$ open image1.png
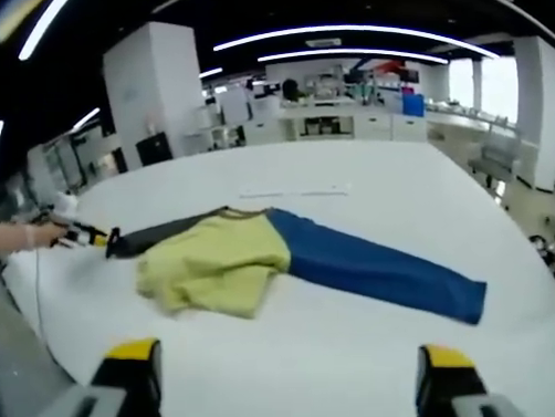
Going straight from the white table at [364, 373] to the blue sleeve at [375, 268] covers 16.4 centimetres.
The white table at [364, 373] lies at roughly 19.2 centimetres from the camera.
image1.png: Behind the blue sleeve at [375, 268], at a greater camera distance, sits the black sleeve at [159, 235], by 20.3 centimetres.
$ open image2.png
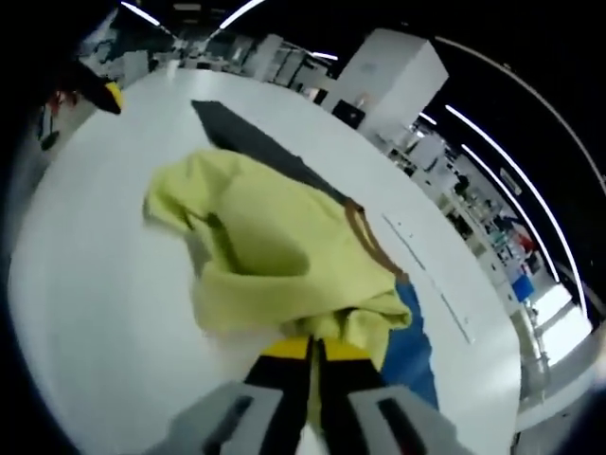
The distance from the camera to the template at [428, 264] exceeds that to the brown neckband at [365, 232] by 5.7 centimetres.
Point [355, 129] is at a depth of 206.5 centimetres.
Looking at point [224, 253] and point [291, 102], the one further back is point [291, 102].
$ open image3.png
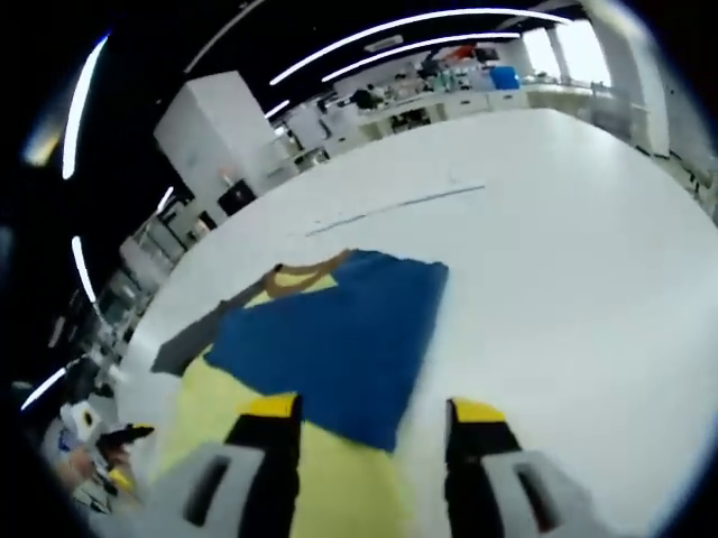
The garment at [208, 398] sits 21.7 centimetres from the camera.
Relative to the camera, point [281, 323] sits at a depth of 24.0 centimetres.
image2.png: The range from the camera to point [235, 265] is 12.5 centimetres.
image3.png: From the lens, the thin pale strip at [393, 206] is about 32.8 centimetres away.
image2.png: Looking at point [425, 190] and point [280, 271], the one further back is point [425, 190].
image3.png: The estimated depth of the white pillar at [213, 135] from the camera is 170.8 centimetres.
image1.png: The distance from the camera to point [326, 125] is 456.8 centimetres.
